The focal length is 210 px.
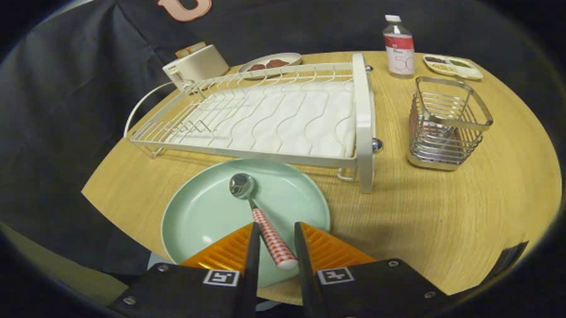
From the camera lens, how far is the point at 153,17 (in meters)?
0.601

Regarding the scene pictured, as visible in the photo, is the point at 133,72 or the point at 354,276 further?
the point at 133,72

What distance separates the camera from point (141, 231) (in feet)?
0.827

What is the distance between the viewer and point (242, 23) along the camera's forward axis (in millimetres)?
613

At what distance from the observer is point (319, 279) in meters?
0.071

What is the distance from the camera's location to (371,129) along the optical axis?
146mm

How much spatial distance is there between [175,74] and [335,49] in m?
0.546

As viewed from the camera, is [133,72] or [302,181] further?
[133,72]

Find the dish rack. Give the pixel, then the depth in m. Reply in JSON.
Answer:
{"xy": [268, 115], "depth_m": 0.374}

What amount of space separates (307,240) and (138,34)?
46.41 inches

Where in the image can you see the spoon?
(259, 216)

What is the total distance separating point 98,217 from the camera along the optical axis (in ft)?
2.399

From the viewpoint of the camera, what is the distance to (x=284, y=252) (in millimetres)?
120

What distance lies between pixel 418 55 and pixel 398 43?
0.748 ft

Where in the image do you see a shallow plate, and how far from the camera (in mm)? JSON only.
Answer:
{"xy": [271, 62], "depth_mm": 592}

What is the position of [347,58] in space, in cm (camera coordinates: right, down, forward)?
(19.4, -33.3, 51.7)

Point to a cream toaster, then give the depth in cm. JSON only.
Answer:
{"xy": [196, 67], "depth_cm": 54.4}

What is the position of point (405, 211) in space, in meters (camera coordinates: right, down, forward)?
(0.132, 0.064, 0.187)

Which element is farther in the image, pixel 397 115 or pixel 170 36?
pixel 170 36

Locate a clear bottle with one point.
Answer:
(400, 49)

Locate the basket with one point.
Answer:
[448,123]

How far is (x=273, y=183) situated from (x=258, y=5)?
2.349 ft

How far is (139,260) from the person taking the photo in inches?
37.96
